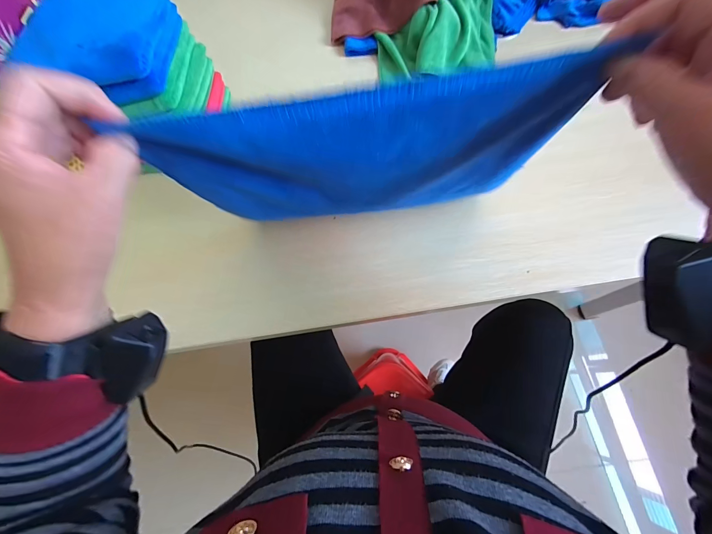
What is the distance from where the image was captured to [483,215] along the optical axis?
0.439 m

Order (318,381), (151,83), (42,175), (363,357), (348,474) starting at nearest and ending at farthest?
(42,175) → (348,474) → (151,83) → (318,381) → (363,357)

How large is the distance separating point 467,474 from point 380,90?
0.824 ft

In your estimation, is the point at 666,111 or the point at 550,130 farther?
the point at 550,130

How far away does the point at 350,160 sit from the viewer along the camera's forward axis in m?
0.216

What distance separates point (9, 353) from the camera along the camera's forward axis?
18.3cm

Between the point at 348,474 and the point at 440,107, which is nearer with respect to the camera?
the point at 440,107

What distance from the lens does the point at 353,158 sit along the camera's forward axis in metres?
0.213

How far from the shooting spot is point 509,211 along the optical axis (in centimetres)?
43.6

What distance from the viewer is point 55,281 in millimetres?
175

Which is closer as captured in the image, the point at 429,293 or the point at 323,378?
the point at 429,293

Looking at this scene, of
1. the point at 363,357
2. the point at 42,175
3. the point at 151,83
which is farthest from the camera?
the point at 363,357

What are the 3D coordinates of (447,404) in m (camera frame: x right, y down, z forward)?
(0.158, 0.237, 0.522)

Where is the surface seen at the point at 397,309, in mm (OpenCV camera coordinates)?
(53, 53, 379)

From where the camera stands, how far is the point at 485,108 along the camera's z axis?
189 mm

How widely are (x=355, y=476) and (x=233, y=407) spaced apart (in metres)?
0.514

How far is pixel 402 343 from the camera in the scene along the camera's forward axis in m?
1.096

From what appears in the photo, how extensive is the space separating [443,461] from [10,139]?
0.309 metres

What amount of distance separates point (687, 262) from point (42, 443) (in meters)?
0.401

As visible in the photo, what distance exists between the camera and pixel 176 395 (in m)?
0.575

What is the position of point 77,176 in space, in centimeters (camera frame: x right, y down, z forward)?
(-14.8, -4.8, 16.1)

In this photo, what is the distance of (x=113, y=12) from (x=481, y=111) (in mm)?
452

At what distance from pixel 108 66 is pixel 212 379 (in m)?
0.529
